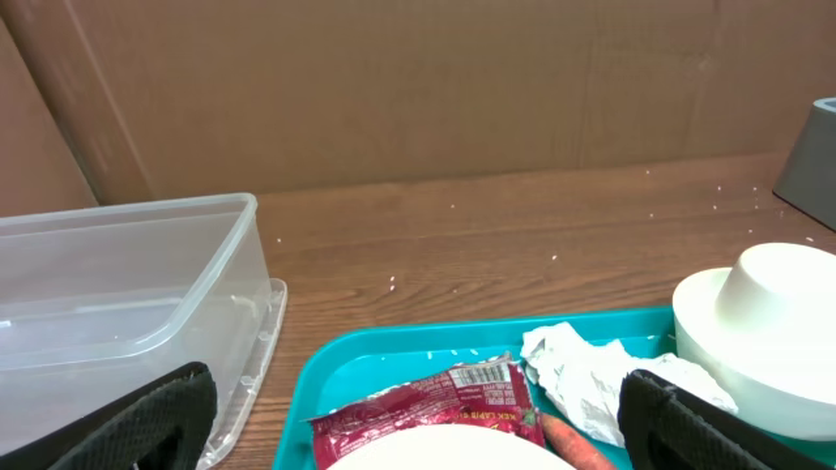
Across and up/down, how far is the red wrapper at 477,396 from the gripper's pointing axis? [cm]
The gripper should go 3.5 cm right and 12.2 cm down.
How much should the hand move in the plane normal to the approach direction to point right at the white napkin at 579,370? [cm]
It's 9.7 cm right and 11.3 cm down.
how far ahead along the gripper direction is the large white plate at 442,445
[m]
0.084 m or so.
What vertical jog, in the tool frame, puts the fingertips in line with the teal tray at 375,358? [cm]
For the arm to point straight at the teal tray at 375,358, its up/down shift in the gripper's frame is 15.4 cm down.
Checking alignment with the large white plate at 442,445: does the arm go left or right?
The large white plate at 442,445? right.
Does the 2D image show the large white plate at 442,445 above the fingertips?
No.
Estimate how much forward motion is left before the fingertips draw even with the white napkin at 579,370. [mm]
124 mm or so.
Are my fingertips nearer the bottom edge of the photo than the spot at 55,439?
No.
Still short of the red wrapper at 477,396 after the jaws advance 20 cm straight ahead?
no
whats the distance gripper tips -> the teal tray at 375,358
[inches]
About 9.4 in straight-line.
